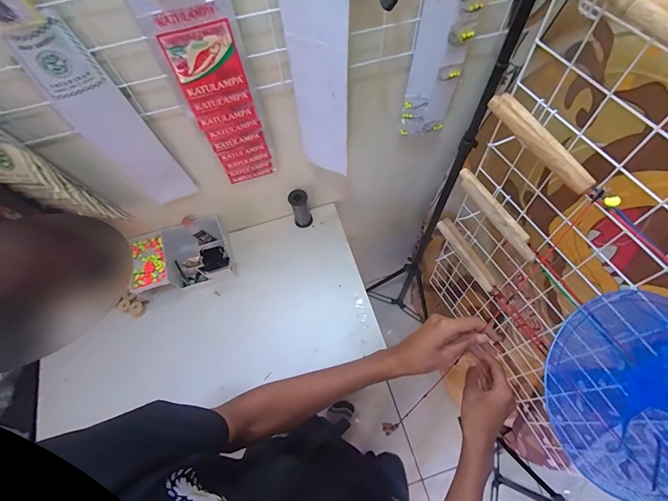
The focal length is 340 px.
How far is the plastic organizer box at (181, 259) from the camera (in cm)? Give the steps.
Edges: (133, 262), (230, 246)
Actual size ≈ 25.2 cm
Apparent size = sqrt((230 - 133)^2 + (262 - 246)^2) = 98 px
Depth = focal length * actual size / apparent size = 340 * 25.2 / 98 = 87.4 cm
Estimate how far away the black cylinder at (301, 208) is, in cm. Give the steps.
Edges: (295, 189), (307, 227)
Actual size ≈ 10.7 cm
Apparent size = sqrt((307 - 295)^2 + (227 - 189)^2) = 40 px
Depth = focal length * actual size / apparent size = 340 * 10.7 / 40 = 90.9 cm
